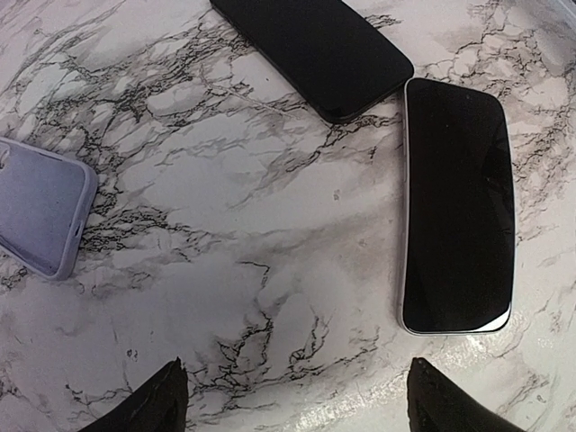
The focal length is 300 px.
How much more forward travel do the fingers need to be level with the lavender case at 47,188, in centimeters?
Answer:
around 9 cm
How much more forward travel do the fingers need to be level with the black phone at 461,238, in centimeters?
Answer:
around 7 cm
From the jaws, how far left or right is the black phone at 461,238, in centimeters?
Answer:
9 cm to the right
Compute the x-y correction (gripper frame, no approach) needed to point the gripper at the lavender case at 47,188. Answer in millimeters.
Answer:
167 mm to the left, 42 mm up
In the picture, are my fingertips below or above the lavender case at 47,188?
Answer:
below
